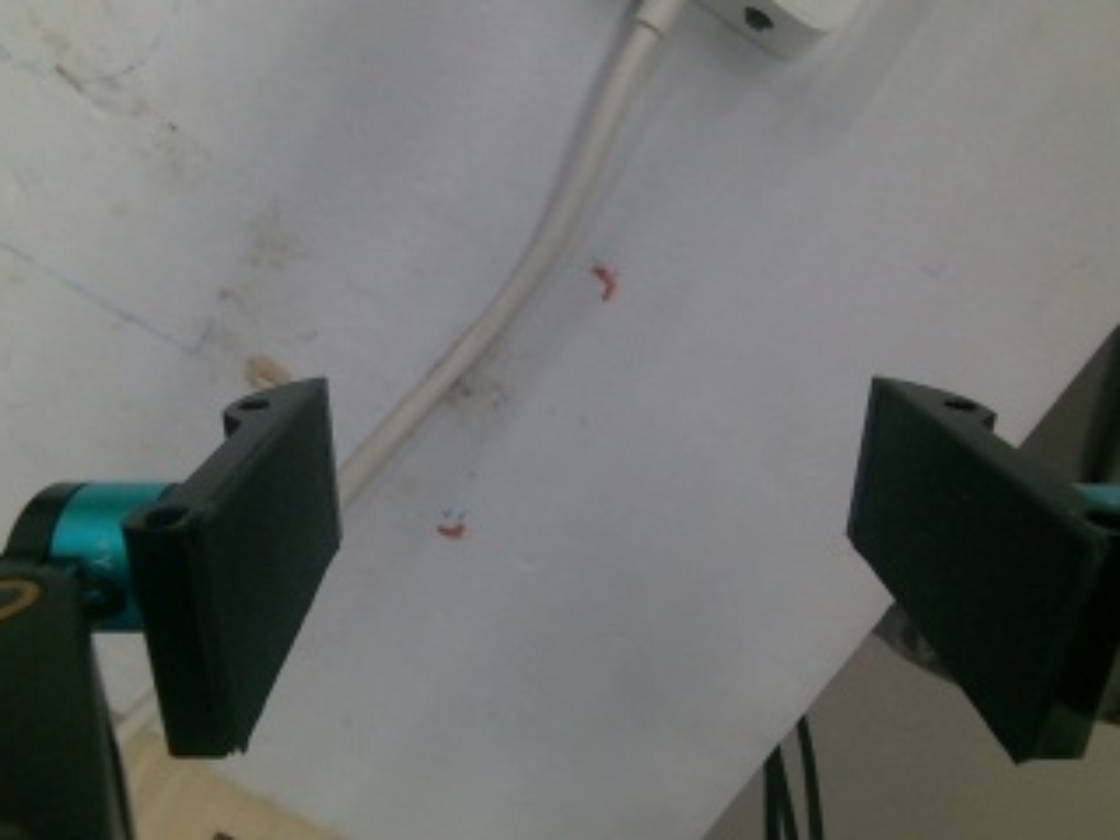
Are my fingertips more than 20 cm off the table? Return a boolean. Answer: false
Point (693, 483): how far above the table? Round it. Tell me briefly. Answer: Relative to the table, the height of point (693, 483) is 0 cm.
